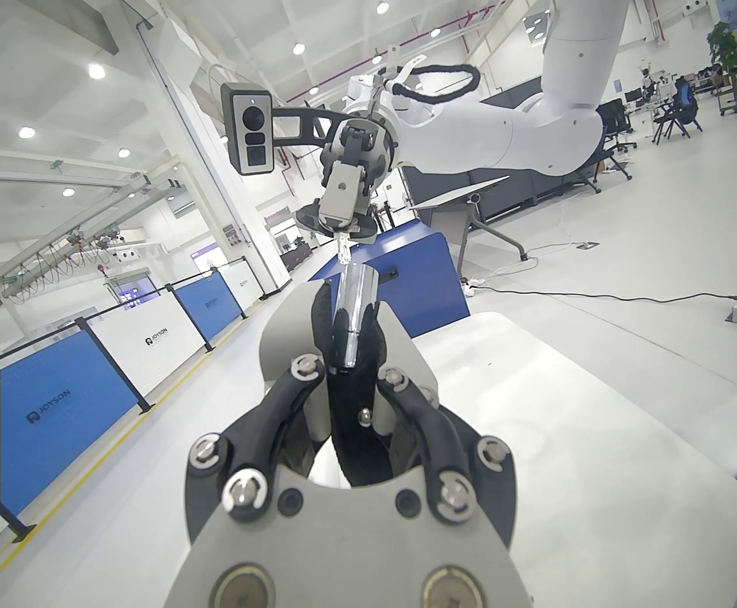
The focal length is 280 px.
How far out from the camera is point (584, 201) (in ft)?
10.316

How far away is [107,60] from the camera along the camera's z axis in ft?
11.631

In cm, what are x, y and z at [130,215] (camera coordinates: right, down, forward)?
(-476.2, -199.8, 567.6)

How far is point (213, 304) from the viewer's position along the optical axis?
4.802m

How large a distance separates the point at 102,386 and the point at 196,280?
2330mm

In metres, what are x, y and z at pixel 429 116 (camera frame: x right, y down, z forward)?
(0.094, -0.234, 0.327)

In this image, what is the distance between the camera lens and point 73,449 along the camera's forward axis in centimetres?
224.5

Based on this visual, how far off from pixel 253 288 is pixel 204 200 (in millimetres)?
2095

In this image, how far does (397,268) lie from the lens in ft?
2.240

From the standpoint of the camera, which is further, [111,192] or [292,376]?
[111,192]

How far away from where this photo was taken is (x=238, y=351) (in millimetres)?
3527

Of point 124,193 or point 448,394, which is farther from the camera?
point 124,193

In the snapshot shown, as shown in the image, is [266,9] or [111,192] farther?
[111,192]

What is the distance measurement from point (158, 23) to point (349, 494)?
6375 mm

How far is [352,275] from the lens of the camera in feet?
0.437

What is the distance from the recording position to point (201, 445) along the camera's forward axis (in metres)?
0.071

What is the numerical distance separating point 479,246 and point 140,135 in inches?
245.32
